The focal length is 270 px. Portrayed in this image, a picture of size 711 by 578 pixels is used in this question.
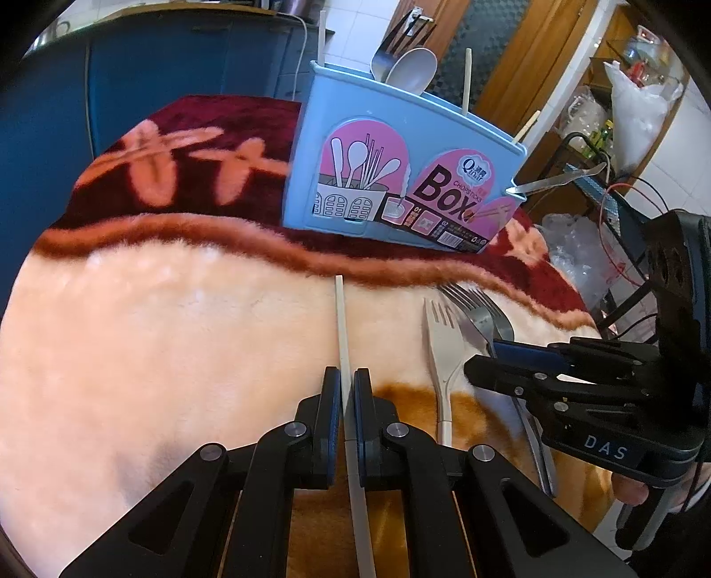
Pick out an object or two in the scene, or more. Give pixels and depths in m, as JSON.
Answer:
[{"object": "blue utensil box", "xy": [400, 178], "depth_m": 0.151}, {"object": "cream chopstick", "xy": [340, 320], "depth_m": 0.139}]

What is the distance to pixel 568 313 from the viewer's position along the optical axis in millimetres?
235

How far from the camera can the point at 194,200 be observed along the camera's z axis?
0.543 ft

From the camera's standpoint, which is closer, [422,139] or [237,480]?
[237,480]

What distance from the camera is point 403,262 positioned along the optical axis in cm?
18.3

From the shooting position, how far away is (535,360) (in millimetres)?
138

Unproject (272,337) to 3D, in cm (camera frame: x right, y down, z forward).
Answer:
(-3.6, 1.5, 12.4)

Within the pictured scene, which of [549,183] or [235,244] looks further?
[549,183]

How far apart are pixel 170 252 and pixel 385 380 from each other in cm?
13.7

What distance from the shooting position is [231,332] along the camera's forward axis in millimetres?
119

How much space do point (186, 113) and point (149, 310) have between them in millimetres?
298

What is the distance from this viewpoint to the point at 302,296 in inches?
5.59

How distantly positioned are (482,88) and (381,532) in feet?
5.047

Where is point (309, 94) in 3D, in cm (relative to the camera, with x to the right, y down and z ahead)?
(-2.2, -11.1, 11.3)

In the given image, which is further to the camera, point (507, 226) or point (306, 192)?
point (507, 226)

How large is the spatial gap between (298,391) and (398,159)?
13.4 cm

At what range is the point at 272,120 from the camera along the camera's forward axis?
27.1cm

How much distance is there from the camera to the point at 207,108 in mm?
260
